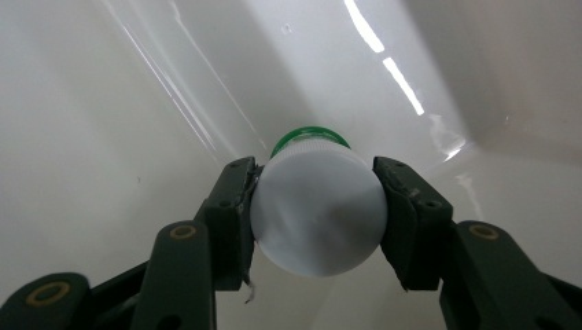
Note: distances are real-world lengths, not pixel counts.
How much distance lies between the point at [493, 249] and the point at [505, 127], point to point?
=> 4.7 inches
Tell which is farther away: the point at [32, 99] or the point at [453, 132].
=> the point at [453, 132]
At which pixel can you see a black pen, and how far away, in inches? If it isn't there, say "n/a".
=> n/a
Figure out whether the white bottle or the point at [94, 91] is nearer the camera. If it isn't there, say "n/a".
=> the white bottle
